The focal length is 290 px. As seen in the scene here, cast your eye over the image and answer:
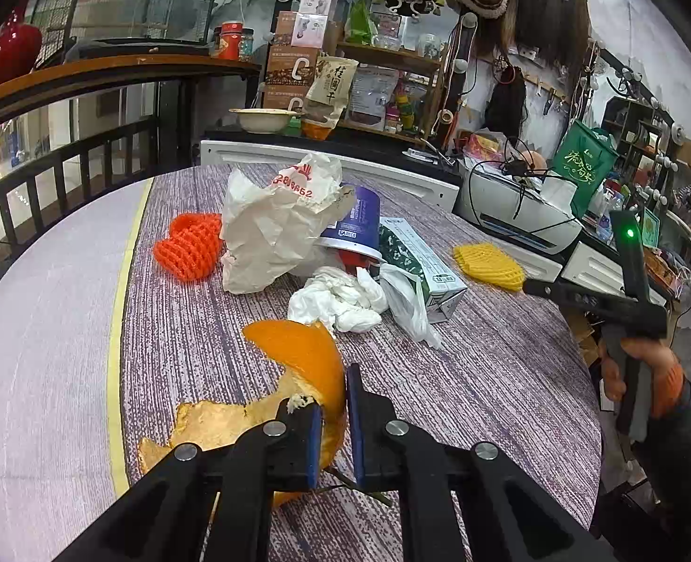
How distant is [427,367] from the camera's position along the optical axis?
21.6 centimetres

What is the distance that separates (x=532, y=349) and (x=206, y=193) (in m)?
0.507

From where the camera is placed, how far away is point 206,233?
0.238 m

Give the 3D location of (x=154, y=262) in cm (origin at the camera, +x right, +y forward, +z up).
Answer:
(-20.3, 26.0, 2.3)

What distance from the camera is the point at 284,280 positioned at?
273 millimetres

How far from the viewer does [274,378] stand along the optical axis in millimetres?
184

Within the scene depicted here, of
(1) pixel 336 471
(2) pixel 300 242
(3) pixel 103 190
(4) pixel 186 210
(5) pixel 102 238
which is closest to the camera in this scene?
(1) pixel 336 471

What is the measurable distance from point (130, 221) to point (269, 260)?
0.285m

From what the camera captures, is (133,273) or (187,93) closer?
(133,273)

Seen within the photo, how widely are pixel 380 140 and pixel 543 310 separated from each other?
0.746 metres

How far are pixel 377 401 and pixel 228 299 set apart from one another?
0.188 meters

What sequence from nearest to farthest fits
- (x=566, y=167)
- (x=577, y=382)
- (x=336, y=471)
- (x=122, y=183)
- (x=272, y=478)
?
(x=272, y=478) < (x=336, y=471) < (x=577, y=382) < (x=566, y=167) < (x=122, y=183)

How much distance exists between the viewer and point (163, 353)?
7.01 inches

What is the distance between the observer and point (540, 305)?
33.2cm

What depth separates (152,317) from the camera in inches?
7.95

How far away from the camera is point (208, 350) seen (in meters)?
0.190

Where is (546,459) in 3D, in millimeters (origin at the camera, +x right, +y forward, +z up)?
(162, 153, -136)

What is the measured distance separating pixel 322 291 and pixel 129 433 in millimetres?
174

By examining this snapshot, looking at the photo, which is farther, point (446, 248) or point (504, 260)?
point (446, 248)

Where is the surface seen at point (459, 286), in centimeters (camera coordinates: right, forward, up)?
(9.8, 23.7, -0.4)

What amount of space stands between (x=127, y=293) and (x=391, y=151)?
75.0 cm

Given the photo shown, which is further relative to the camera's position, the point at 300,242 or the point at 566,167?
the point at 566,167

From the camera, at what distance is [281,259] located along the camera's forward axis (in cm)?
20.0
